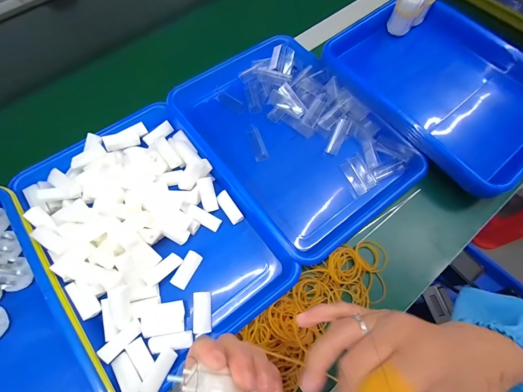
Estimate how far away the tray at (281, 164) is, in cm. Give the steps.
Opposite edges: (235, 55), (368, 220)
True size ≈ 31.5 cm
Apparent size = √((368 - 235)² + (220 - 55)²) = 212 px
Focal length ≈ 260 px
Depth = focal length · true size / apparent size = 260 · 31.5 / 212 = 38.6 cm
